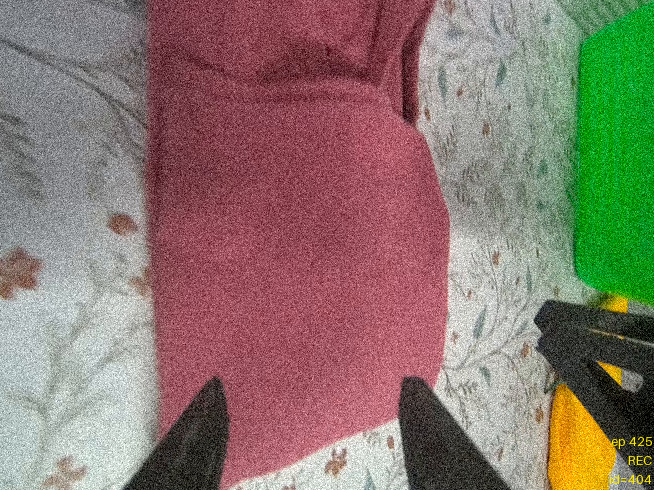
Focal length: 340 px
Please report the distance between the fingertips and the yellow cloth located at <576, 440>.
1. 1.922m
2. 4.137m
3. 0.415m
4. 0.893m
3. 0.415m
